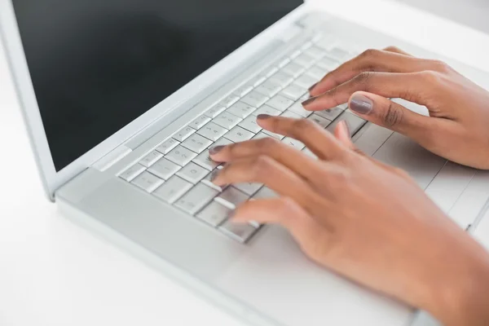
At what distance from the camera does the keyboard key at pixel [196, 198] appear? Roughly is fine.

Approx. 53 cm.

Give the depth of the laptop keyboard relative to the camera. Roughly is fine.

Approx. 59 cm.

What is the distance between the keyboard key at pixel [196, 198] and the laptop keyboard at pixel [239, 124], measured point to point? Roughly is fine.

Approx. 8 cm.

